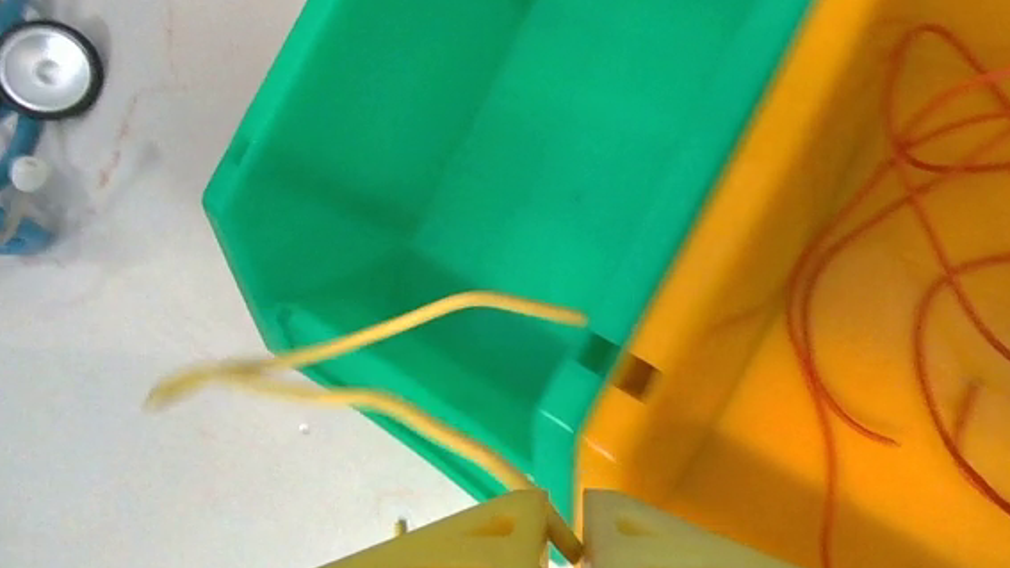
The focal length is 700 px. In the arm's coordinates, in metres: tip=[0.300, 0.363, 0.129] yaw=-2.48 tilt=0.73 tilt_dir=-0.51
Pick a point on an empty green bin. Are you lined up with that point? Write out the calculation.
Empty green bin: pixel (435, 150)
Going straight down, the gripper lands at: (667, 479)
Offset right in the image ≈ -0.082 m
Offset up in the image ≈ 0.102 m
Image right, in the arm's axes = (cos(yaw), sin(yaw)) = (cos(-2.48), sin(-2.48)) = (-0.789, -0.614)
Image up, in the arm's axes = (-sin(yaw), cos(yaw)) = (0.614, -0.789)
Move = offset right * image right + offset up * image up = -0.082 * (-0.789, -0.614) + 0.102 * (0.614, -0.789) = (0.127, -0.030) m
Goal = tip + move = (0.300, 0.363) + (0.127, -0.030) = (0.427, 0.333) m
Length of the move = sqrt(0.127^2 + (-0.030)^2) = 0.130 m
Lined up (within 0.02 m)? 0.130 >= 0.02, so no
